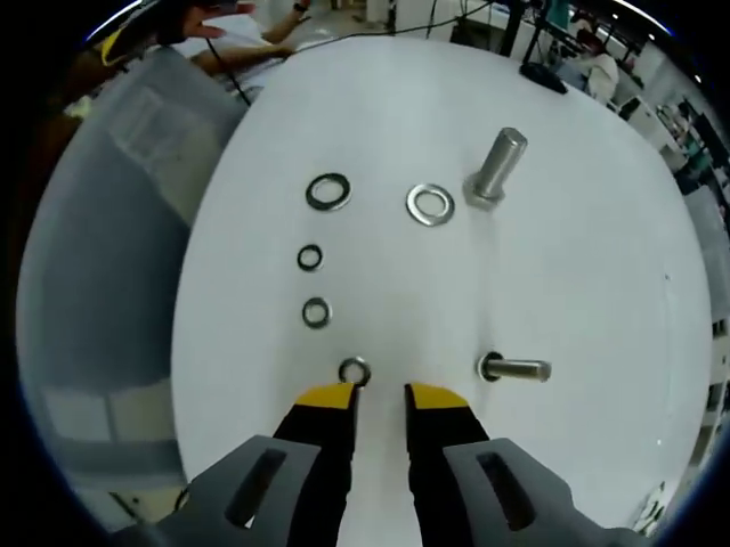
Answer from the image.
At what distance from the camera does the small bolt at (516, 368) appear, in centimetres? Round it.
9
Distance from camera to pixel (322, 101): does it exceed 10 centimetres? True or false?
True.
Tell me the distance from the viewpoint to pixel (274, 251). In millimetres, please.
157
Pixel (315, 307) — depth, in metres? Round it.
0.15
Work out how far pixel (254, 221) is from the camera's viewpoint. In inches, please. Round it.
6
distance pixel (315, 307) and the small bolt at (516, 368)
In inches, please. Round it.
5
